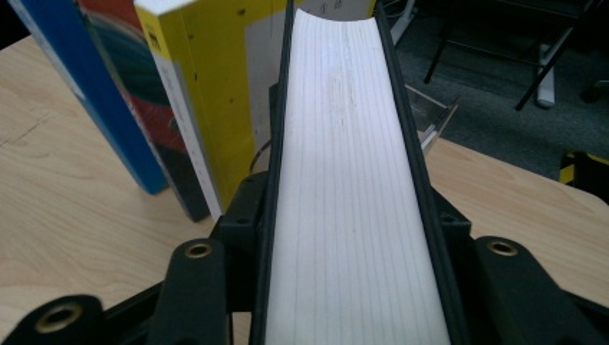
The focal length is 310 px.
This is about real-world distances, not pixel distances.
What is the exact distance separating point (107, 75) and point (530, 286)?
273 millimetres

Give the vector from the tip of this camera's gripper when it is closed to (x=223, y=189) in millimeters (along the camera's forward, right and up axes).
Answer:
(123, -69, -6)

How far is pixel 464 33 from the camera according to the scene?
1.709 metres

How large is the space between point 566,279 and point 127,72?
411 mm

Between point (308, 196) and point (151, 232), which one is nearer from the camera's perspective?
point (308, 196)

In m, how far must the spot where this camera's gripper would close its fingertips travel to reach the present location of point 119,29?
0.152

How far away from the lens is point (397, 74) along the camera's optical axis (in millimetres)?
99

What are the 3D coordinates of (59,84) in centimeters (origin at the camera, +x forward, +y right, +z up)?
(40.9, -32.2, 11.7)

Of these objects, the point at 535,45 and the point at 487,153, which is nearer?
the point at 487,153

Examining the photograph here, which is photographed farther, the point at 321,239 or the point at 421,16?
the point at 421,16

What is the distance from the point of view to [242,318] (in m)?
0.262

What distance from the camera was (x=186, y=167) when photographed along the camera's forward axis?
0.870 feet

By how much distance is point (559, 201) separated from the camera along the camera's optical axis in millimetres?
350

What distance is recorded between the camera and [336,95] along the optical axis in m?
0.095

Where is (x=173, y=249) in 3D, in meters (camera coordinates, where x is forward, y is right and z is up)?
(0.293, -0.123, -0.073)

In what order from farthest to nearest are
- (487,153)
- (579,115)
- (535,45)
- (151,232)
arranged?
(535,45) → (579,115) → (487,153) → (151,232)

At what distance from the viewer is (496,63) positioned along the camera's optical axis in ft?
5.171

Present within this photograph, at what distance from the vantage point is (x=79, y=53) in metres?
0.212

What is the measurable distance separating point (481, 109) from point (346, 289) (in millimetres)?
1556

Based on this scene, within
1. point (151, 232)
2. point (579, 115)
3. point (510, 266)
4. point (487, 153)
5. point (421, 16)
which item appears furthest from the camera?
point (421, 16)

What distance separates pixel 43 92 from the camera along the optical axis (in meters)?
0.398

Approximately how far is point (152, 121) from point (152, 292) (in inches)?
7.20

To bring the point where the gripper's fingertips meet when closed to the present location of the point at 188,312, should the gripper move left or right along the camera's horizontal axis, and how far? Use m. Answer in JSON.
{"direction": "left", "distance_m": 0.028}

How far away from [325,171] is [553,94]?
70.07 inches

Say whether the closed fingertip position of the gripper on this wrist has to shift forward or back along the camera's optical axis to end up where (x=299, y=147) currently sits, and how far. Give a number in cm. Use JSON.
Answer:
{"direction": "back", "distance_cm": 2.9}

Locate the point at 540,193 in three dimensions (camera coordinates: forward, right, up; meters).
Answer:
(0.355, 0.271, -0.024)
